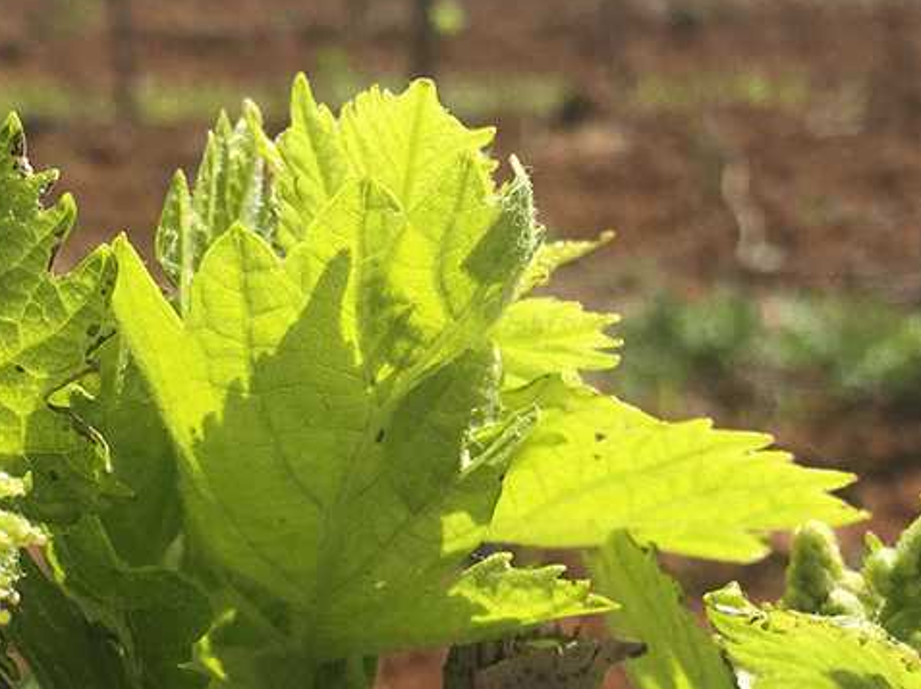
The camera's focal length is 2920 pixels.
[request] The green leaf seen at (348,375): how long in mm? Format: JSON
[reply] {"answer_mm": 48}
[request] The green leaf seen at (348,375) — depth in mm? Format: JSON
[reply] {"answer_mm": 243}
